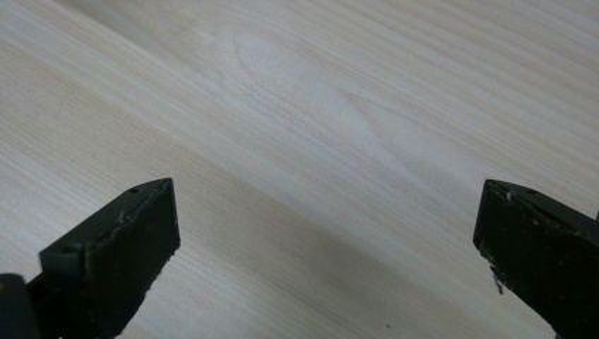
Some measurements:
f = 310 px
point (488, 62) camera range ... 6.9 inches.
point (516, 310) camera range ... 5.7 inches.
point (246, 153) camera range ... 6.2 inches.
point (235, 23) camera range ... 6.9 inches.
